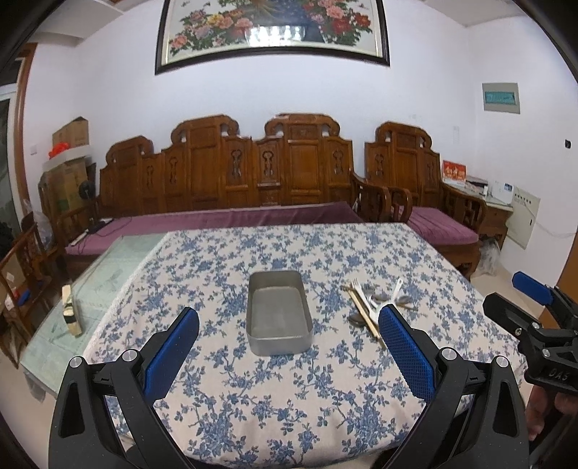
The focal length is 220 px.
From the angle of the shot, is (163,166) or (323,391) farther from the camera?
(163,166)

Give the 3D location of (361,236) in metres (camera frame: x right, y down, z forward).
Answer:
(0.278, -0.036, 0.825)

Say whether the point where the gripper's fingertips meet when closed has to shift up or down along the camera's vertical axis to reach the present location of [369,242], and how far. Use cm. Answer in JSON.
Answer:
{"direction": "up", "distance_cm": 4.4}

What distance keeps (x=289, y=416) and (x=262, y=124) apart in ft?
5.207

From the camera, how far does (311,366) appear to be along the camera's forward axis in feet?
1.177

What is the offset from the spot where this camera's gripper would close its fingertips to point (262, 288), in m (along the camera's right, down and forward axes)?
(-0.067, 0.075, 0.424)

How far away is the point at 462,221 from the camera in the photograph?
1238mm

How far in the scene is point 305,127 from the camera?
1385 millimetres

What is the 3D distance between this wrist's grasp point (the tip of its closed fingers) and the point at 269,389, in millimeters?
279

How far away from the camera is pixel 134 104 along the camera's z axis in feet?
3.943

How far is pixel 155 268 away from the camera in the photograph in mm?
631

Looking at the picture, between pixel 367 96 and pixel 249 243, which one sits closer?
pixel 249 243

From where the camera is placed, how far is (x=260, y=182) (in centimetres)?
147.2

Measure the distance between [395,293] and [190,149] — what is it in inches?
60.90

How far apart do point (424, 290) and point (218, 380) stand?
0.547m

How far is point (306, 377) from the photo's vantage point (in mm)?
337

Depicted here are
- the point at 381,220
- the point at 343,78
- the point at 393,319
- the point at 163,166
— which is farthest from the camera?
the point at 163,166

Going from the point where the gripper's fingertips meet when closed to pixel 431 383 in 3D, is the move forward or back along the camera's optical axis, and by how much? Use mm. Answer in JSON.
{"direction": "back", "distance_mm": 74}

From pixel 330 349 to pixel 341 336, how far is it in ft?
0.134

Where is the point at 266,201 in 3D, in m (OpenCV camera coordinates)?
(-0.150, -0.301, 1.496)

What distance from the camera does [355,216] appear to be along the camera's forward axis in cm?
130.6

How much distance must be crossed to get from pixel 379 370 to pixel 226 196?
4.628ft

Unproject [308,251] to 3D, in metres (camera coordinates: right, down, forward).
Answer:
(0.064, 0.019, 0.725)

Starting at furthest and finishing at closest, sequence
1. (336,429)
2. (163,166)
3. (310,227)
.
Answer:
(163,166) → (310,227) → (336,429)

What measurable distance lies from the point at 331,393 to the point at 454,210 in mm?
1646

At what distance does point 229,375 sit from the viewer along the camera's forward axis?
337mm

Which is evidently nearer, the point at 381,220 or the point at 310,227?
the point at 310,227
